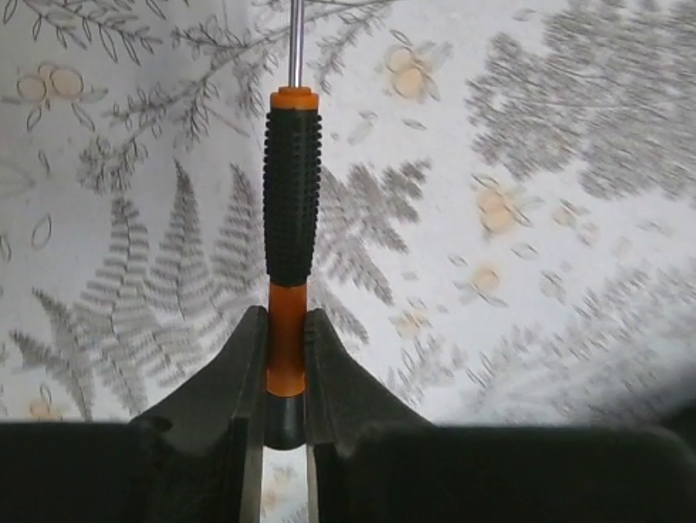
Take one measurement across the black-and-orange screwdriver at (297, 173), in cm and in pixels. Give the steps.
True span ~ 1.2 cm
Edges: (264, 172), (318, 175)
Span in the image = sqrt((318 - 264)**2 + (175 - 172)**2) = 54 px
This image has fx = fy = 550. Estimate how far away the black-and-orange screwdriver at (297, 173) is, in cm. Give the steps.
Distance from the camera = focal length * true span / span in the image = 550 * 1.2 / 54 = 12.2 cm
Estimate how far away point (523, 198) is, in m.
0.20
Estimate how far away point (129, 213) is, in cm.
18.1
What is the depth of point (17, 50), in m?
0.16
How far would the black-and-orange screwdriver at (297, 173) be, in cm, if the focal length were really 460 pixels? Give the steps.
Distance from the camera = focal length * true span / span in the image = 460 * 1.2 / 54 = 10.2 cm
